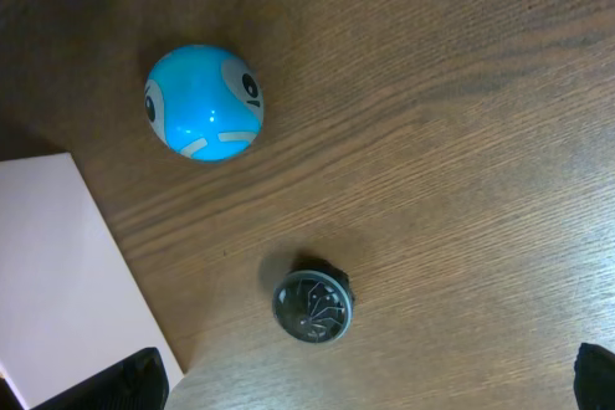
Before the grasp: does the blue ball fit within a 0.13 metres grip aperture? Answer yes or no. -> Yes
